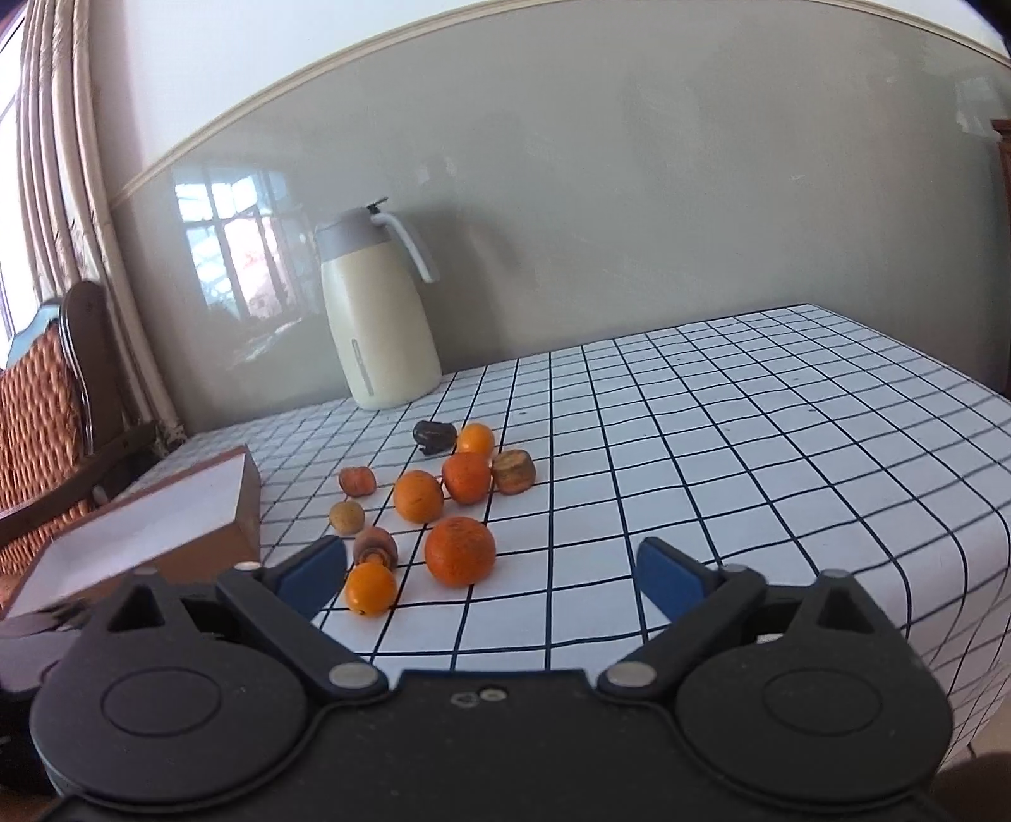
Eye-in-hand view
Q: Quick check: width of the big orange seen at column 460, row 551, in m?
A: Looks like 0.043 m.
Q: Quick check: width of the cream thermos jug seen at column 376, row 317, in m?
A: Looks like 0.128 m.
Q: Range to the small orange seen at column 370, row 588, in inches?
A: Maybe 10.1 in.
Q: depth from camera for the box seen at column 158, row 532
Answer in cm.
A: Around 43.5 cm.
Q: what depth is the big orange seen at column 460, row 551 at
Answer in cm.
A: I'd estimate 26.1 cm.
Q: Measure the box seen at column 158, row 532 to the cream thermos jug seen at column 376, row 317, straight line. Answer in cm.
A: It comes to 38.4 cm.
